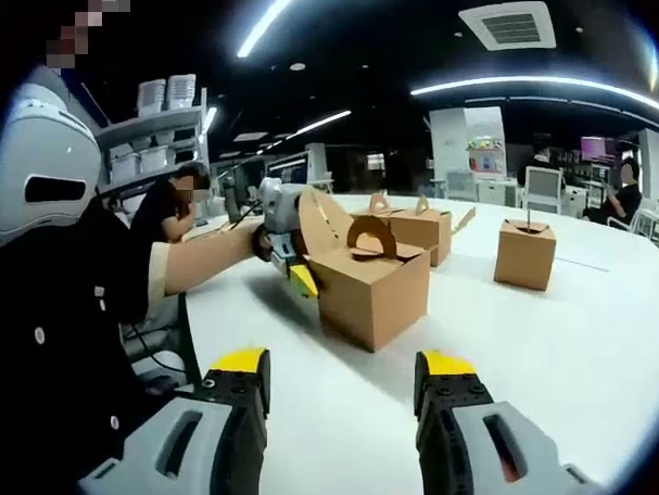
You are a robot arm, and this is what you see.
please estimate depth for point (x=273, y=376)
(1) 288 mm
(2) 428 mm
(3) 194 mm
3
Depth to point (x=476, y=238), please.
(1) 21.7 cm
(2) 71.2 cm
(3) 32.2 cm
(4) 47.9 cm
4
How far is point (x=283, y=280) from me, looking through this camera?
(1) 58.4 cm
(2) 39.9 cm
2
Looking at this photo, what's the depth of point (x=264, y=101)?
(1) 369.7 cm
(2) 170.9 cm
1
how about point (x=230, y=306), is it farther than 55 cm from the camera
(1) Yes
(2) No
2
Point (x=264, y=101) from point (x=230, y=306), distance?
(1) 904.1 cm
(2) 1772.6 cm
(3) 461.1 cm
3
